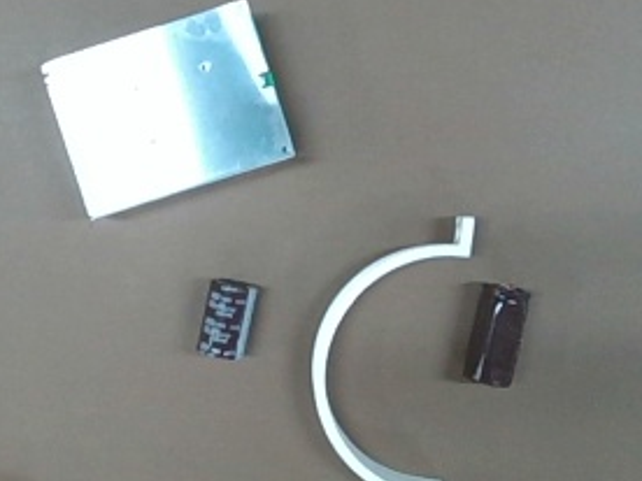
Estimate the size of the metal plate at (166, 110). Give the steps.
True size ≈ 12.9 cm
Opposite edges: (67, 142), (273, 76)
Size in pixels = √((273 - 67)² + (142 - 76)²) = 216 px
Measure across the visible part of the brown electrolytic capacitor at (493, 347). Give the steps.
True size ≈ 6.2 cm
Opposite edges: (486, 384), (506, 286)
Size in pixels = √((506 - 486)² + (384 - 286)²) = 100 px
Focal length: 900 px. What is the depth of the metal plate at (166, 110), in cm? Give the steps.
Depth = focal length × true size / size in pixels = 900 × 12.9 / 216 = 53.8 cm
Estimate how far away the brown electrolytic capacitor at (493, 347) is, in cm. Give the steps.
Depth = focal length × true size / size in pixels = 900 × 6.2 / 100 = 55.8 cm
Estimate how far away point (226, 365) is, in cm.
58.5
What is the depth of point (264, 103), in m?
0.538
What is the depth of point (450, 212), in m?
0.578
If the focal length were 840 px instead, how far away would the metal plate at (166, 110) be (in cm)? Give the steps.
Depth = focal length × true size / size in pixels = 840 × 12.9 / 216 = 50.2 cm
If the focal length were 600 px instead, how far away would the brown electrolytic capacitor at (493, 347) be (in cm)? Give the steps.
Depth = focal length × true size / size in pixels = 600 × 6.2 / 100 = 37.2 cm
